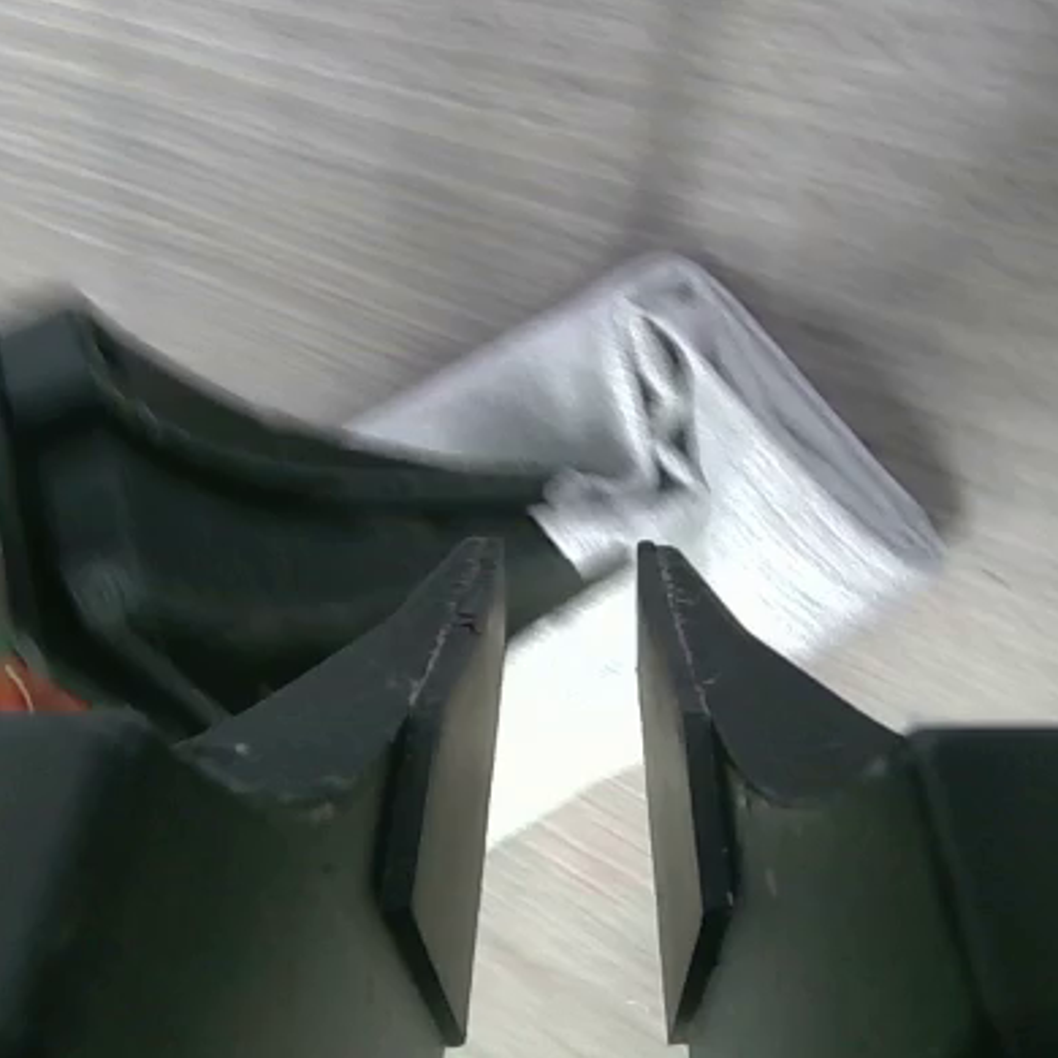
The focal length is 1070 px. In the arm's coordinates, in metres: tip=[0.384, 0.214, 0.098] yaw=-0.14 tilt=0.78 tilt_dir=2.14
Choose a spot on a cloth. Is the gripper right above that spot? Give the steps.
Cloth: at (684, 438)
Going straight down, the gripper lands at: (780, 429)
Offset right in the picture ≈ -0.021 m
Offset up in the picture ≈ -0.006 m
Picture right, in the arm's axes = (cos(yaw), sin(yaw)) = (cos(-0.14), sin(-0.14)) = (0.990, -0.140)
Picture up, in the arm's axes = (-sin(yaw), cos(yaw)) = (0.140, 0.990)
Move = offset right · picture right + offset up · picture up = -0.021 · (0.990, -0.140) + (-0.006) · (0.140, 0.990) = (-0.022, -0.003) m
New position = tip + move = (0.384, 0.214) + (-0.022, -0.003) = (0.362, 0.211) m
Length of the move = √((-0.022)² + (-0.003)²) = 0.022 m
Lined up (within 0.02 m)? 0.022 ≥ 0.02, so no
